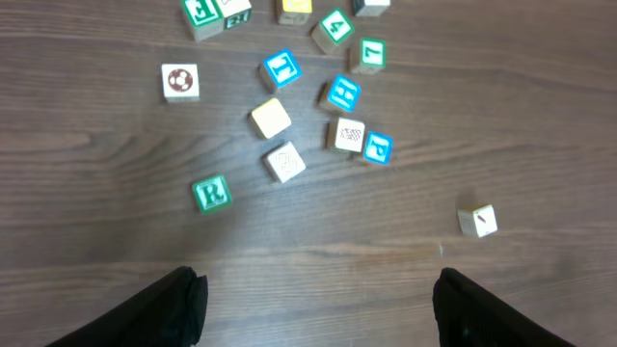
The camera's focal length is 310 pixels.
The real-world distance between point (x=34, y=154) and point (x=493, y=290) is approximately 55 cm.
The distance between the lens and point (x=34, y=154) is 28 cm.
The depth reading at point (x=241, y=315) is 33 cm.
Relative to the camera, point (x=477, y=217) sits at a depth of 38 cm.
